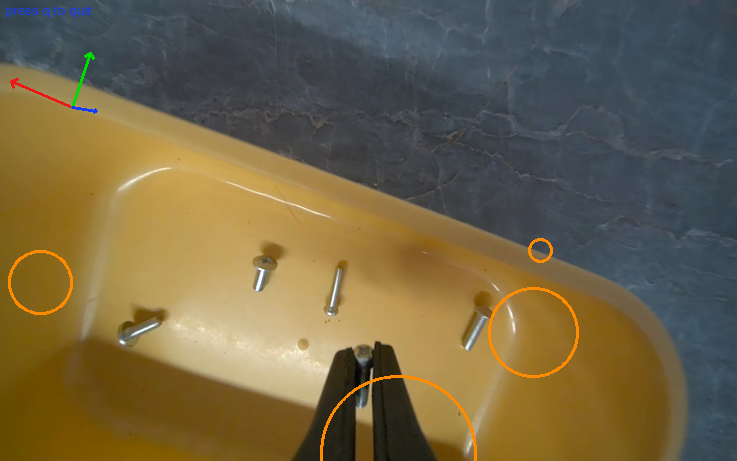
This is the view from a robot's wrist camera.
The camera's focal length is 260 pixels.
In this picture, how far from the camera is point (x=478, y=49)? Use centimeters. approx. 12.9 centimeters
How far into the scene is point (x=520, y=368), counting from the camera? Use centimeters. approx. 13.3 centimeters
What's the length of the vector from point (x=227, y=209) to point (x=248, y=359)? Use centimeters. approx. 7.5 centimeters
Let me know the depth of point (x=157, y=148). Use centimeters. approx. 12.2 centimeters
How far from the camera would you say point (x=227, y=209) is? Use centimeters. approx. 12.8 centimeters
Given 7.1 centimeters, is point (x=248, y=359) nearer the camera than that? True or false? false
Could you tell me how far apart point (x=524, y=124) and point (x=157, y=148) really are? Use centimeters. approx. 18.3 centimeters
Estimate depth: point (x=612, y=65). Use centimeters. approx. 13.4 centimeters
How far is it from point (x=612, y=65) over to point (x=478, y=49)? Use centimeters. approx. 7.3 centimeters
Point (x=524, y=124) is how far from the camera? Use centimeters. approx. 13.5 centimeters
